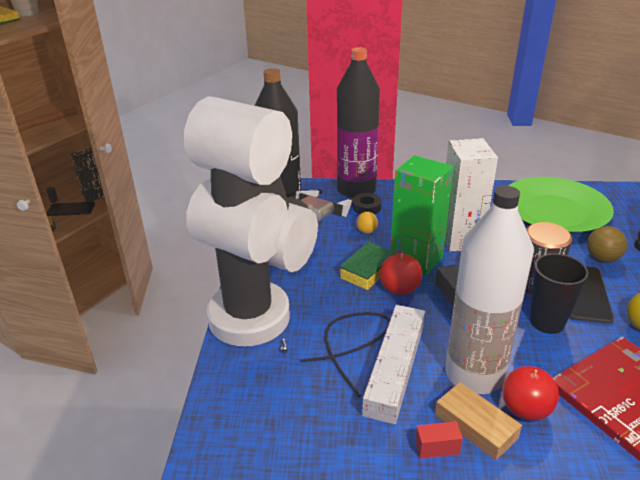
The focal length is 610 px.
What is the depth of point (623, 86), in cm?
311.3
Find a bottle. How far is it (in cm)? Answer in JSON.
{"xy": [489, 295], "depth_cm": 77.4}
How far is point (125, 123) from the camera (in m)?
3.506
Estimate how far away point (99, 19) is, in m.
3.286
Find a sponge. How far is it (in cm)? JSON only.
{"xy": [365, 265], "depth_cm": 108.5}
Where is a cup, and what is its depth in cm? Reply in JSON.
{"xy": [554, 294], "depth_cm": 92.0}
